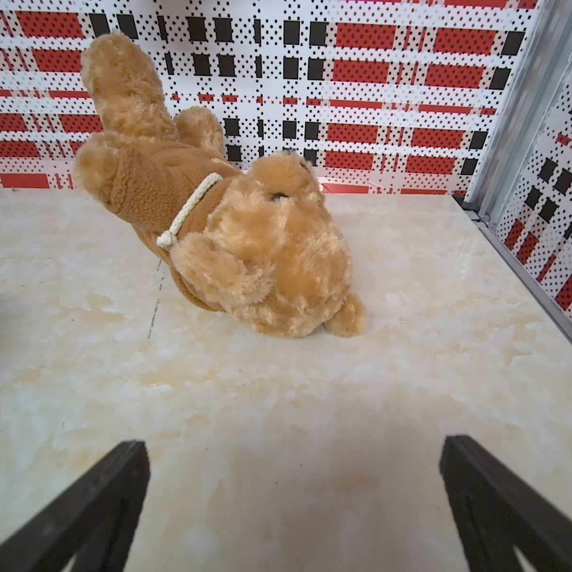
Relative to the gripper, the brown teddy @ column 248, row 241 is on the left.
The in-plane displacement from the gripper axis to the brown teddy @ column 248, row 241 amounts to 25mm left and 23mm up.
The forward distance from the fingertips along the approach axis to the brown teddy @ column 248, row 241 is 118mm.
